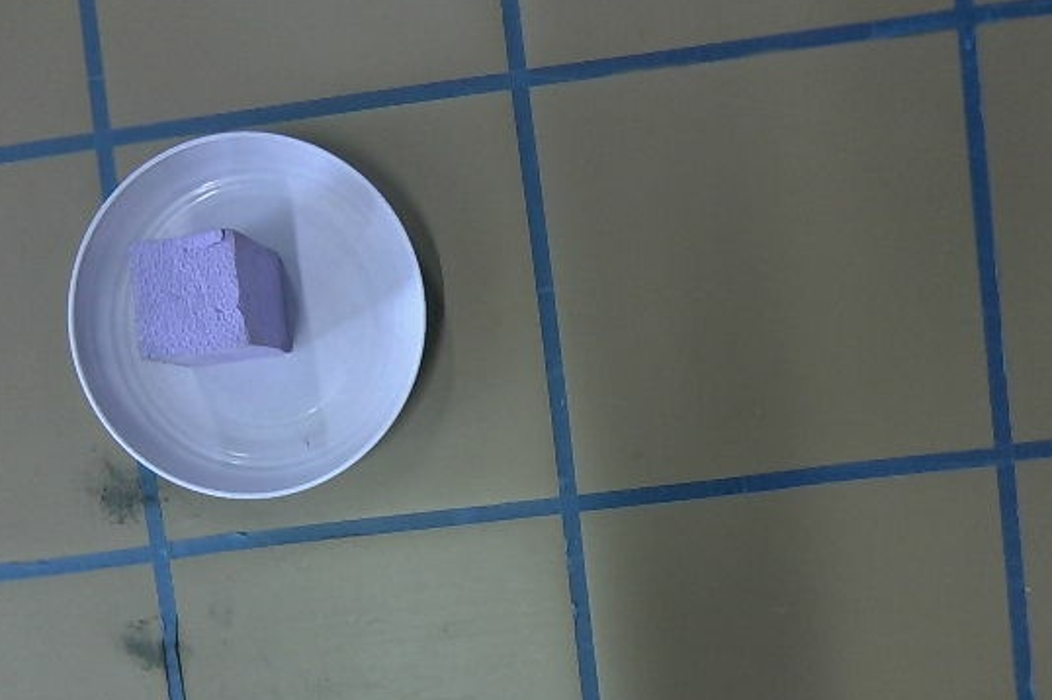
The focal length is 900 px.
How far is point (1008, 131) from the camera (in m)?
0.489
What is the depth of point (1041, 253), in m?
0.490
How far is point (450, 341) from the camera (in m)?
0.512
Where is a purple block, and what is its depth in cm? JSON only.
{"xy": [208, 286], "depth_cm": 45.1}
